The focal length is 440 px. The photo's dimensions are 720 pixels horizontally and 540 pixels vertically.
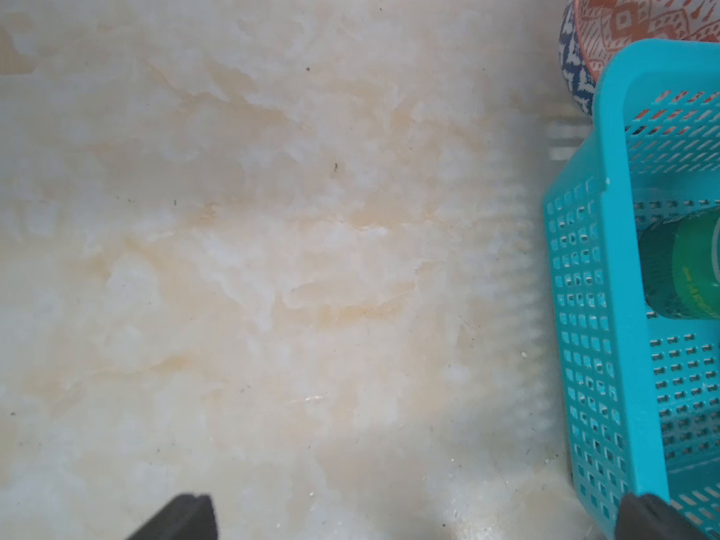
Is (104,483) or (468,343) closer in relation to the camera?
(104,483)

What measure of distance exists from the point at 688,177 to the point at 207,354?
329mm

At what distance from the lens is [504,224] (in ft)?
0.887

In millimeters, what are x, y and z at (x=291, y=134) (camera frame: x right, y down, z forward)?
(-37, -71, 250)

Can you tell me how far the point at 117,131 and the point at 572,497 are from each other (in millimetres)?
327

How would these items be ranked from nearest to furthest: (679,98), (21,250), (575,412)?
(679,98) < (21,250) < (575,412)

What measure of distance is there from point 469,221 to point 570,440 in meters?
0.140

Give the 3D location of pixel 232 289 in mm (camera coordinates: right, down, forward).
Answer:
(-66, 10, 240)

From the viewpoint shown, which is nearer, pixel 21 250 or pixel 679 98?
pixel 679 98

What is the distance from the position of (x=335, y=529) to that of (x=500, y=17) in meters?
0.309

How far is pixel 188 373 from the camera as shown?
235mm

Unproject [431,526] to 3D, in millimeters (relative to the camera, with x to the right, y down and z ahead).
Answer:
(42, 137, 252)

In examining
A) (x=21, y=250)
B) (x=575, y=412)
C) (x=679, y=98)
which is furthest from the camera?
(x=575, y=412)

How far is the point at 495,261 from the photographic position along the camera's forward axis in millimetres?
268

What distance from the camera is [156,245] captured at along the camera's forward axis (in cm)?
23.5

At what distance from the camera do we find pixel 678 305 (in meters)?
0.251

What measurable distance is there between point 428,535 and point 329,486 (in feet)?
0.210

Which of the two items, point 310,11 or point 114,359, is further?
point 310,11

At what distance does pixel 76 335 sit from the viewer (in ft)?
0.745

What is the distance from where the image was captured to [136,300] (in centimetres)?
23.2

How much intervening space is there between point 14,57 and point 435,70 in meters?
0.220

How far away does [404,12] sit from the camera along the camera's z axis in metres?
0.266

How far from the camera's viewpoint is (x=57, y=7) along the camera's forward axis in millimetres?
232
